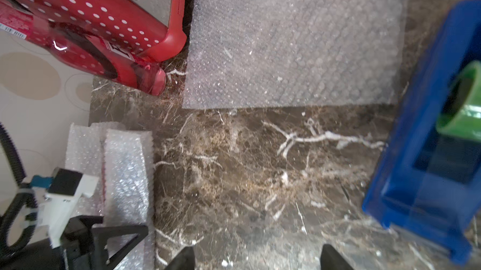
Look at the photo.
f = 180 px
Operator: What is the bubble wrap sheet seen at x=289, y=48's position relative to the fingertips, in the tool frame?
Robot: Move 4.0 cm to the right, 9.5 cm up and 20.3 cm forward.
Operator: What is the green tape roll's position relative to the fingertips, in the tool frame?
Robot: Move 11.8 cm to the right, 6.4 cm up and 3.8 cm forward.
